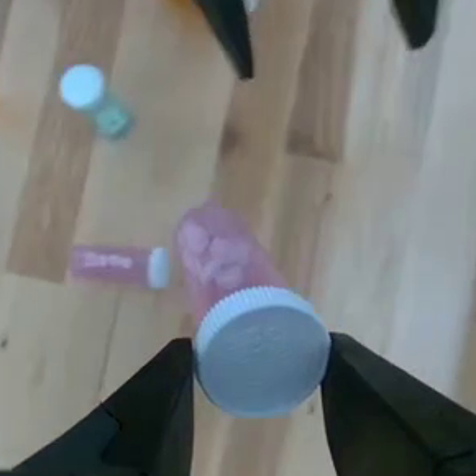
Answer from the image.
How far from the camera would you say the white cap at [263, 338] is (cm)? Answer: It's 9.8 centimetres away.
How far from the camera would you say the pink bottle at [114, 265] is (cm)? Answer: It's 36.3 centimetres away.
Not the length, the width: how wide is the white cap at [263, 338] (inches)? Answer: 1.0 inches, roughly.
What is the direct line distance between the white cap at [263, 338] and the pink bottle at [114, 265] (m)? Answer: That's roughly 0.275 metres.
